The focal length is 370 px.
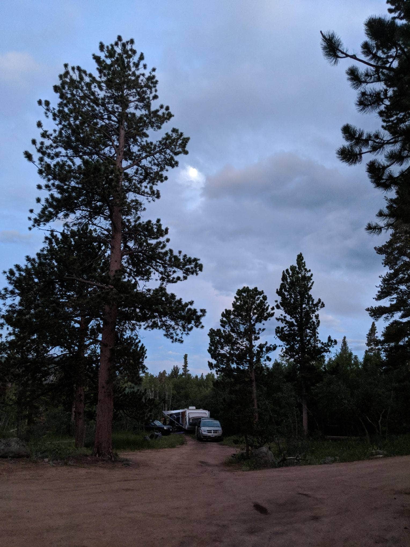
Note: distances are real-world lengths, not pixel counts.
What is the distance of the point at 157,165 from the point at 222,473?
41.0 ft

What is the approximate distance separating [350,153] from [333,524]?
20.2 feet

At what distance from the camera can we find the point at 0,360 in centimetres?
1372

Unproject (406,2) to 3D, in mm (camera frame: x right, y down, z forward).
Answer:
(3494, -4696, 6414)

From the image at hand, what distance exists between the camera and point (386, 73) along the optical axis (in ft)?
22.6

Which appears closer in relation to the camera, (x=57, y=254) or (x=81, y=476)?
(x=81, y=476)

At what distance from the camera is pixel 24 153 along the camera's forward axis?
44.6 ft

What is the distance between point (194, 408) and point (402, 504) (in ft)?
122

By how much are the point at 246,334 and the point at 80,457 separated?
10.8 meters

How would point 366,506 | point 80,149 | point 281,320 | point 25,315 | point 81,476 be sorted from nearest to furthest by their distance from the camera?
point 366,506
point 81,476
point 25,315
point 80,149
point 281,320

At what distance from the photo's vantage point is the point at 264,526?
17.2 ft

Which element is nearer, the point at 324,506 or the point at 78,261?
the point at 324,506

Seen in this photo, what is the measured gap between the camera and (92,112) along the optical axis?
15.6 meters

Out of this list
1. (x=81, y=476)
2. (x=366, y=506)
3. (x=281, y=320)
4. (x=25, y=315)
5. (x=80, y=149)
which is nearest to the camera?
(x=366, y=506)

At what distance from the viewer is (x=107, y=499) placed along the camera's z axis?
6.90 m

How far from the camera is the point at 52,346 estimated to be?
1438 cm

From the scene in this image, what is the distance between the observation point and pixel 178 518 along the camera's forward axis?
223 inches

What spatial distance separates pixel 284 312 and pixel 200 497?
67.0ft

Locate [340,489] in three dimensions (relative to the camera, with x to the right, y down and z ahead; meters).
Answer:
(2.62, 4.18, 7.16)

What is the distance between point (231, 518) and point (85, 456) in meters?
8.20

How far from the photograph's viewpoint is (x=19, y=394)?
1502 cm

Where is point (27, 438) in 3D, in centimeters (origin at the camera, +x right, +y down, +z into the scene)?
(-831, 773, 1736)

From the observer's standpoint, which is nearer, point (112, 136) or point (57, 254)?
point (57, 254)
